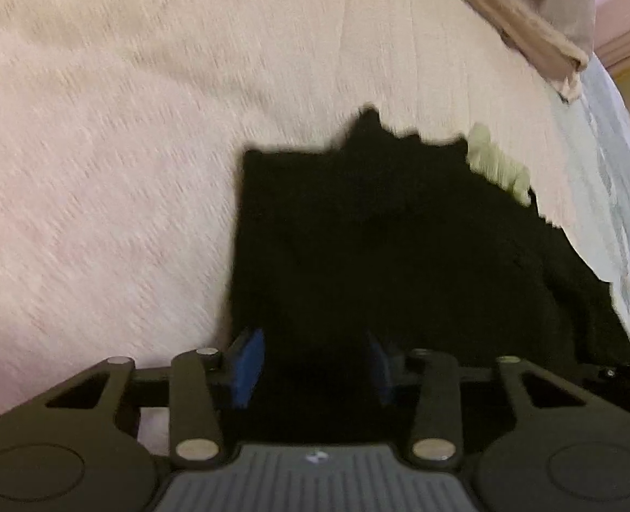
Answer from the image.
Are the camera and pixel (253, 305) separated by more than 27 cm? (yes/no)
No
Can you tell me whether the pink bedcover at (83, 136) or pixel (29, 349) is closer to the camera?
Pixel (29, 349).
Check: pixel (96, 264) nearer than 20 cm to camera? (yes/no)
Yes
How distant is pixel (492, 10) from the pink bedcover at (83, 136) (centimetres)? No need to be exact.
Best guess: 57 cm.
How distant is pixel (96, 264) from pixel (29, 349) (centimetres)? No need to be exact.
Around 4 cm, point to point.
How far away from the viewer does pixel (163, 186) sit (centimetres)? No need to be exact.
The depth is 17 cm.
